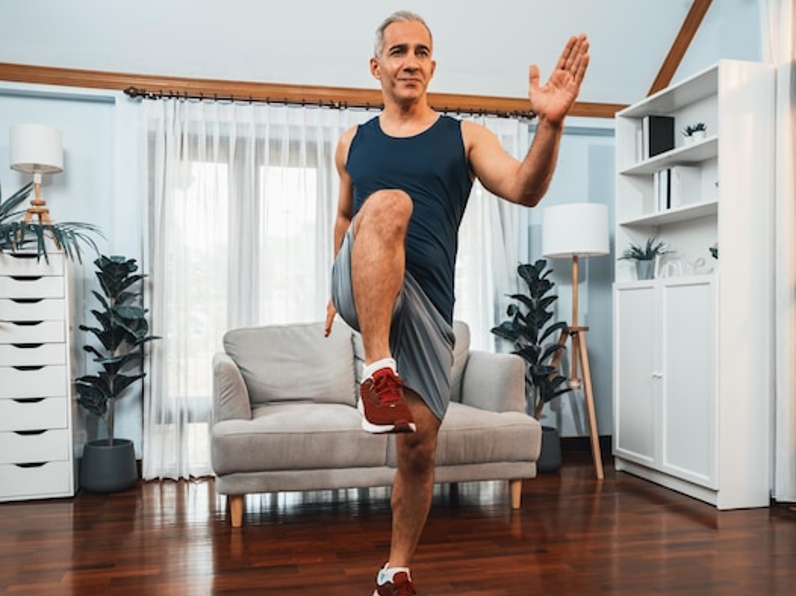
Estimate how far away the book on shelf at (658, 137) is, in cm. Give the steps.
Edge pixels: (652, 115), (652, 157)
Actual span ~ 24.4 cm
Span in the image = 157 - 115 = 42 px
Focal length ~ 730 px
Distance = focal length * actual span / span in the image = 730 * 24.4 / 42 = 424.1 cm
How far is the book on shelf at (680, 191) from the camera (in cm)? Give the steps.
Edge pixels: (653, 188), (701, 188)
Actual span ~ 27.2 cm
Span in the image = 701 - 653 = 48 px
Distance = focal length * actual span / span in the image = 730 * 27.2 / 48 = 413.7 cm
